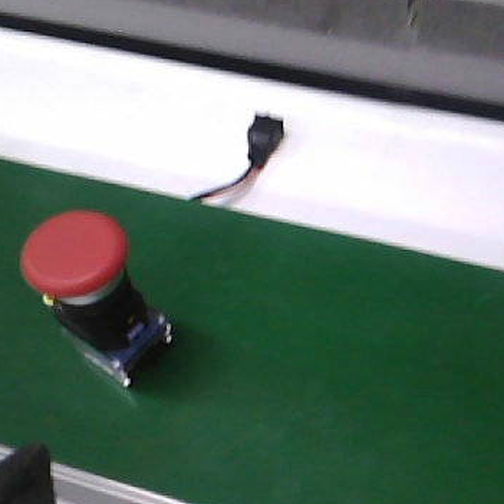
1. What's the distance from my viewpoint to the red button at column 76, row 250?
roughly 0.245 m
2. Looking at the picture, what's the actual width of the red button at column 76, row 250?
roughly 0.036 m
